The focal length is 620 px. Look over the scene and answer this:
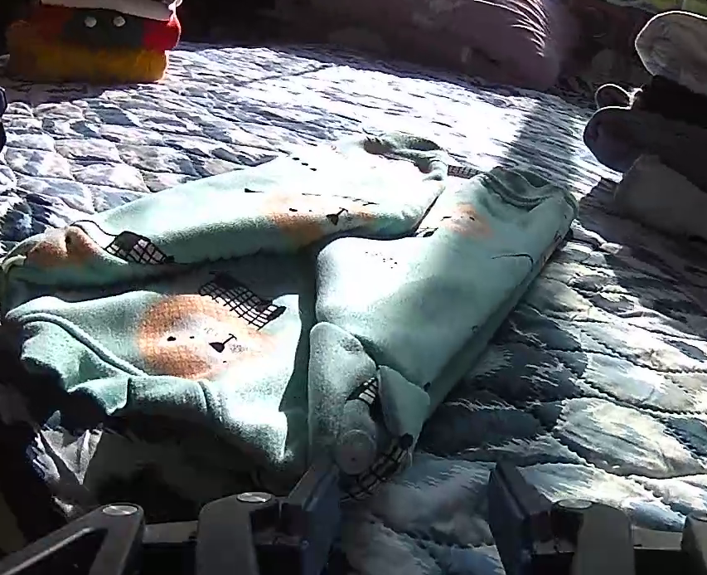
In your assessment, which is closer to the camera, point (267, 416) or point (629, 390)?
point (267, 416)

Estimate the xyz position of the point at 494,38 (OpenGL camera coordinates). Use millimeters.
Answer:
(315, 583, -1329)

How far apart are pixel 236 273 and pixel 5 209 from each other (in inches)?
6.29

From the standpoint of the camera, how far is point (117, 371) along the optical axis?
0.220 meters

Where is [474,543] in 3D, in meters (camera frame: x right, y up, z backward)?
(0.037, -0.079, -0.178)

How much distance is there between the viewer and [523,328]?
11.82 inches

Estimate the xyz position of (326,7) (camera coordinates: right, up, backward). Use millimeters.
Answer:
(-78, 700, -1433)

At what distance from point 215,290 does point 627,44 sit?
1.787 meters

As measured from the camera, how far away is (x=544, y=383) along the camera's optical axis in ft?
0.842

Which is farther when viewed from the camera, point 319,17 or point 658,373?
point 319,17

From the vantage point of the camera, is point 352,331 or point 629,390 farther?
point 629,390

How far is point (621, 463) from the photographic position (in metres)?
0.218

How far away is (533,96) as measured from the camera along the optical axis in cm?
125.5

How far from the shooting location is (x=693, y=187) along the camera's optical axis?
485 millimetres

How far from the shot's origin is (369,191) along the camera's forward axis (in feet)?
1.206

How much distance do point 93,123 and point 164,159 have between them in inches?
4.68

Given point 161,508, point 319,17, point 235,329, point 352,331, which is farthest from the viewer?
point 319,17

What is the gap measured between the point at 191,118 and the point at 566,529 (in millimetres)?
526

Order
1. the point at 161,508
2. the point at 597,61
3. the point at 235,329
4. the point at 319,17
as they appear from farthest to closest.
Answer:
1. the point at 597,61
2. the point at 319,17
3. the point at 235,329
4. the point at 161,508

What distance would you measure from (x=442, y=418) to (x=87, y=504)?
0.134m

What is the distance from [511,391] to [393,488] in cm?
8.3

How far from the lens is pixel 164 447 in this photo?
19.8 cm

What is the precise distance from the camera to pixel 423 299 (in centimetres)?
25.6
